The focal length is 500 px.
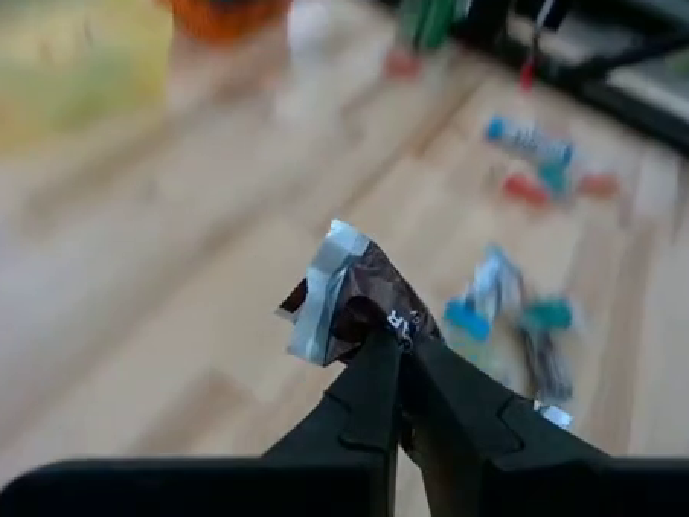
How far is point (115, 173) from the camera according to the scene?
371mm

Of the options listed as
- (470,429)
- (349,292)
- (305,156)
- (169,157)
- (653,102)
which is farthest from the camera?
(653,102)

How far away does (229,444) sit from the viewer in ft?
0.863

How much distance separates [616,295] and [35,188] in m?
0.454

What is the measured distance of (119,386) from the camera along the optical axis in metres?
0.270

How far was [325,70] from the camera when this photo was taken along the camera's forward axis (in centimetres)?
53.3

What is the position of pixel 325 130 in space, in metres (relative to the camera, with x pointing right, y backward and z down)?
(-0.017, -0.464, -0.119)

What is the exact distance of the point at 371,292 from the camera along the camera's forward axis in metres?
0.109

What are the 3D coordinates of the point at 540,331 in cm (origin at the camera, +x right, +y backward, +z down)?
(14.2, -35.2, 5.3)

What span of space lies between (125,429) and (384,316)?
20.7 cm

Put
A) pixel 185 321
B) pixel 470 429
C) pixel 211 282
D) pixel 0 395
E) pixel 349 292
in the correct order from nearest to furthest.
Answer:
pixel 470 429
pixel 349 292
pixel 0 395
pixel 185 321
pixel 211 282

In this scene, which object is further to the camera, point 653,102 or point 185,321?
point 653,102

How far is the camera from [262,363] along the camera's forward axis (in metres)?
0.298

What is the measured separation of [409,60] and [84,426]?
1.683ft

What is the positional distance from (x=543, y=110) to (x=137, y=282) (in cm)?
50.0

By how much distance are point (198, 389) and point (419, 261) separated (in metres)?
0.188

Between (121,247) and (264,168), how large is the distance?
0.440 ft

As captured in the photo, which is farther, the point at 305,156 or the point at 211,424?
the point at 305,156

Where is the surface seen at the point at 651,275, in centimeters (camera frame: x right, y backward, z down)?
(27.7, -43.4, 1.5)

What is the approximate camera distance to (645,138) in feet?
1.985

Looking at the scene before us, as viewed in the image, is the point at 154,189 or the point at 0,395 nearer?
the point at 0,395

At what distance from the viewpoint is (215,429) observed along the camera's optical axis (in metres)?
0.266

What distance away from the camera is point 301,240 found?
1.210 feet
